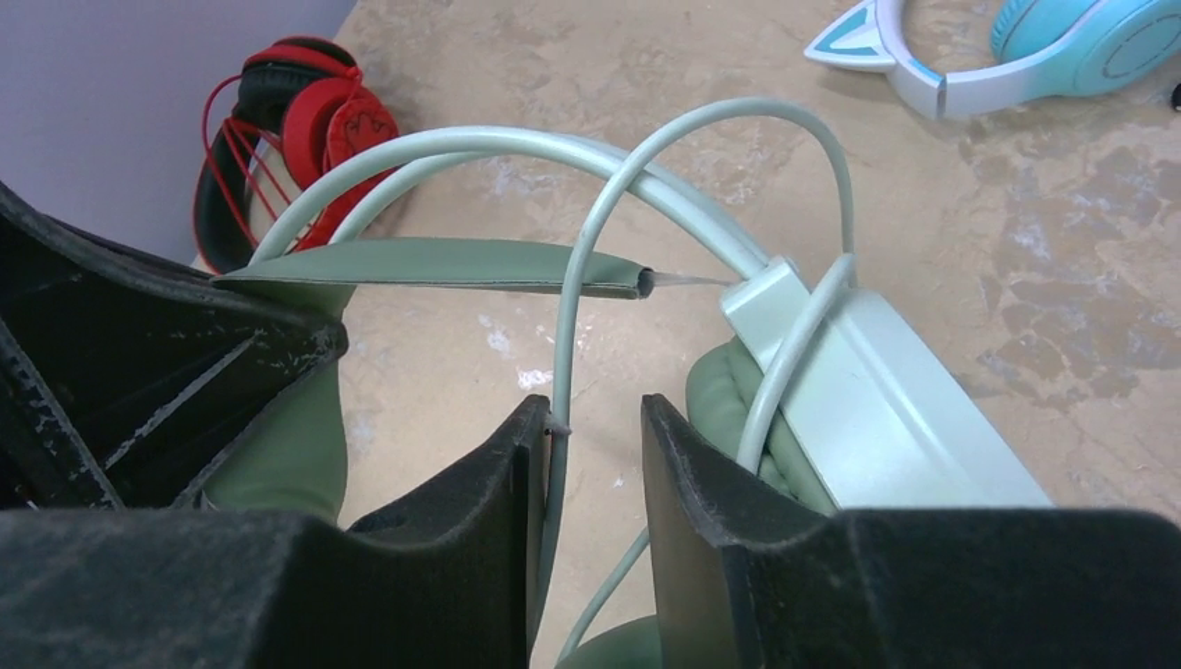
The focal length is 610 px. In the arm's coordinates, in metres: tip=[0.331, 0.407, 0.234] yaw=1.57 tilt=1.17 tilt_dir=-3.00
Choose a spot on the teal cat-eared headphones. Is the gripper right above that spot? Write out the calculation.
Teal cat-eared headphones: at (1075, 48)
Going straight down, the gripper lands at: (716, 458)
Offset right in the picture: about 0.187 m
Offset up in the picture: about 0.181 m
Picture right, in the arm's axes = (cos(yaw), sin(yaw)) = (cos(1.57), sin(1.57)) = (0.001, 1.000)
Picture up, in the arm's axes = (-sin(yaw), cos(yaw)) = (-1.000, 0.001)
Move = offset right * picture right + offset up * picture up = 0.187 * (0.001, 1.000) + 0.181 * (-1.000, 0.001) = (-0.181, 0.187) m
Goal = tip + move = (0.331, 0.407) + (-0.181, 0.187) = (0.150, 0.594) m
Distance to move = sqrt((-0.181)^2 + 0.187^2) = 0.260 m
Lined up (within 0.02 m)? 0.260 >= 0.02, so no
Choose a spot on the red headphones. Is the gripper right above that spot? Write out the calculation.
Red headphones: at (305, 110)
Going straight down, the gripper lands at: (716, 458)
Offset right in the picture: about -0.238 m
Offset up in the picture: about 0.219 m
Picture right, in the arm's axes = (cos(yaw), sin(yaw)) = (cos(1.57), sin(1.57)) = (0.001, 1.000)
Picture up, in the arm's axes = (-sin(yaw), cos(yaw)) = (-1.000, 0.001)
Move = offset right * picture right + offset up * picture up = -0.238 * (0.001, 1.000) + 0.219 * (-1.000, 0.001) = (-0.219, -0.238) m
Goal = tip + move = (0.331, 0.407) + (-0.219, -0.238) = (0.112, 0.169) m
Distance to move = sqrt((-0.219)^2 + (-0.238)^2) = 0.323 m
Lined up (within 0.02 m)? 0.323 >= 0.02, so no
